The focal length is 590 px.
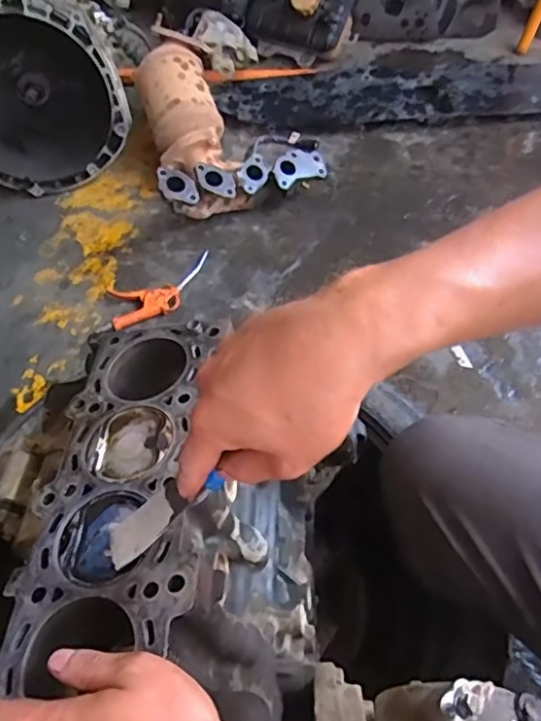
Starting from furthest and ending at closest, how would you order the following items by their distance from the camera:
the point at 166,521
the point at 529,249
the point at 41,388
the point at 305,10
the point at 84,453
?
the point at 305,10, the point at 41,388, the point at 84,453, the point at 166,521, the point at 529,249

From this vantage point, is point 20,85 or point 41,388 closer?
point 41,388

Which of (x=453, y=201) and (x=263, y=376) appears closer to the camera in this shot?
(x=263, y=376)

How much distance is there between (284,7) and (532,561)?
4.410 feet

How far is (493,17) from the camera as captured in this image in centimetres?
141.3

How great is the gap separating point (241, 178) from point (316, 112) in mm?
346

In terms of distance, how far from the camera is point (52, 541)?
42.8cm

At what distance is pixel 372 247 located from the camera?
1.145 m

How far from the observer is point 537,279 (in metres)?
0.267

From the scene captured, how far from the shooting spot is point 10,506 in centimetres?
60.5

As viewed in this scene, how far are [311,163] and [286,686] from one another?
901mm

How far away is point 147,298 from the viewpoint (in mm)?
1008

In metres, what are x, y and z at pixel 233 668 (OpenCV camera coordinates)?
(-0.029, 0.240, 0.457)

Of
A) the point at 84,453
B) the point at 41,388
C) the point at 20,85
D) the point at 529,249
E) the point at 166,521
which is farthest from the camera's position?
the point at 20,85

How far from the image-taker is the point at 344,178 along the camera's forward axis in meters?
1.166

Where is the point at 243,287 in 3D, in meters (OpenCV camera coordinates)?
(-0.048, -0.129, 1.032)

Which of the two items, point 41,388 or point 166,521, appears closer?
point 166,521

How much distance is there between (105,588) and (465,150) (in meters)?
1.134

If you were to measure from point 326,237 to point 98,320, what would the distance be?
434 mm

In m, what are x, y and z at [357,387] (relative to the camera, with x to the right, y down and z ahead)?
(0.041, 0.012, 0.274)

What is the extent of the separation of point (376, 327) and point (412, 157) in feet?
3.568

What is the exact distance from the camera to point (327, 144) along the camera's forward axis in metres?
1.256

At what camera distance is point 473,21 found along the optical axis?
142.6 cm
